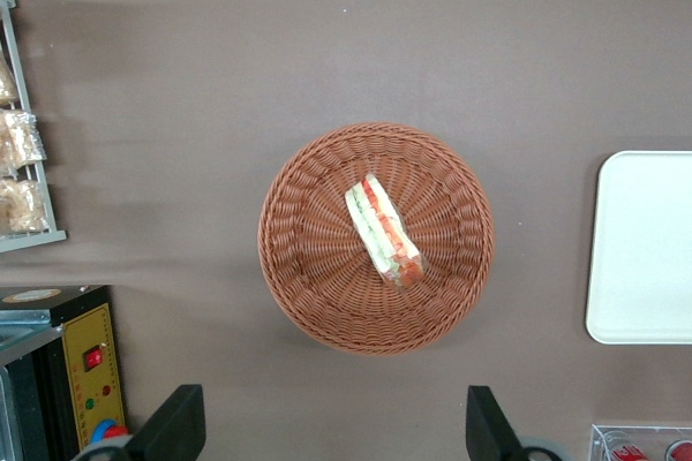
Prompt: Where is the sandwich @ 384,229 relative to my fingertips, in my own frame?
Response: The move is 28 millimeters right, 16 millimeters up and 356 millimeters forward.

